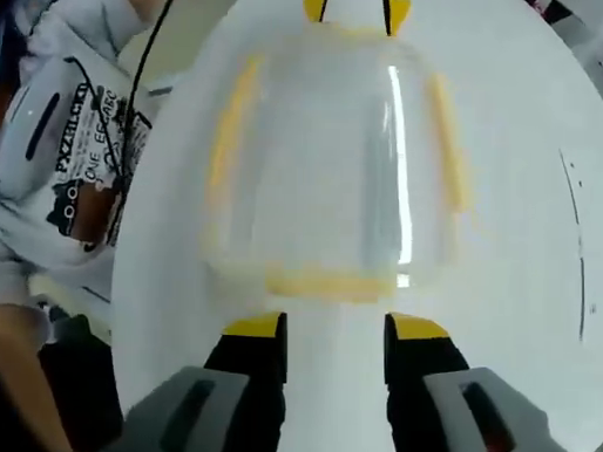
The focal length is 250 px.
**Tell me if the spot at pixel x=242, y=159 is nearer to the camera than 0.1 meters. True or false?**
False

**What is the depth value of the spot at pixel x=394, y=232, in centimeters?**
Roughly 18.6 centimeters

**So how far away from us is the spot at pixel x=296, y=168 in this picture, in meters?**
Roughly 0.202 meters

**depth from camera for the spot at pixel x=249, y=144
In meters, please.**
Roughly 0.210 meters

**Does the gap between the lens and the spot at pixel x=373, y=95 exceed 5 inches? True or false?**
True

